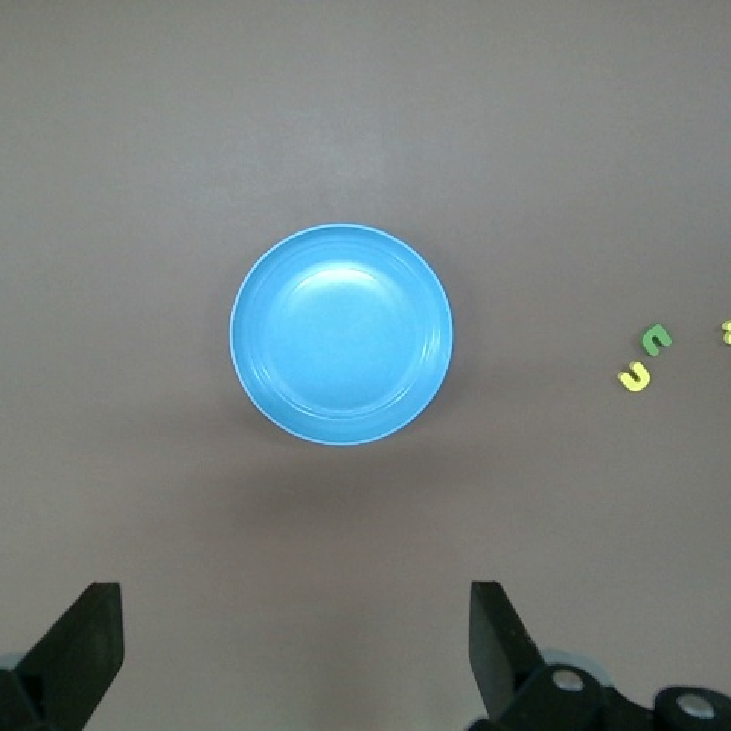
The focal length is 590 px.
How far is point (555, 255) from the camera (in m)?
0.537
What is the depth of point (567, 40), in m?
0.504
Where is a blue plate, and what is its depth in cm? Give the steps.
Pixel: (341, 319)
Endpoints: (230, 334), (453, 334)
Apparent size = 453 - 230 = 223 px
True size ~ 19.7 cm
Depth = focal length * true size / apparent size = 590 * 19.7 / 223 = 52.1 cm
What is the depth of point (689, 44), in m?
0.506
